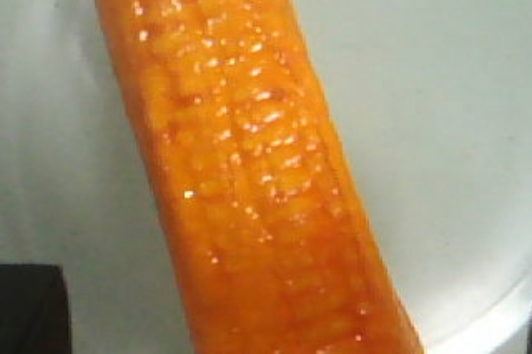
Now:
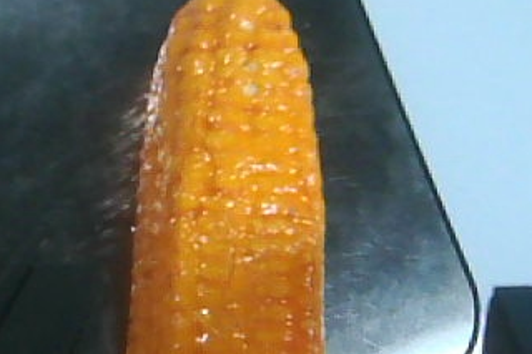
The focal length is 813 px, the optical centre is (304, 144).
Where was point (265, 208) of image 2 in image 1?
moved
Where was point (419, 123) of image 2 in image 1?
out of view
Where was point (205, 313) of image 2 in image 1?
moved
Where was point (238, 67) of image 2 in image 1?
moved
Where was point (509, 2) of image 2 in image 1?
out of view
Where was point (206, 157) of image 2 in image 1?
moved
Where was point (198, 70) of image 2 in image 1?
moved
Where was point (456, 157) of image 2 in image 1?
out of view
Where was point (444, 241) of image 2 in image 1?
out of view
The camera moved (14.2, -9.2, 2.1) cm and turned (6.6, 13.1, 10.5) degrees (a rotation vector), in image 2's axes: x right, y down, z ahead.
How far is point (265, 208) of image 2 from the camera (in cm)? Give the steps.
Same point in image 1: it moved, so can't triangulate
Estimated depth ≈ 16.1 cm
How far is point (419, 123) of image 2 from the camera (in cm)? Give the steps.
Same point in image 1: out of view, so can't triangulate
Estimated depth ≈ 26.5 cm
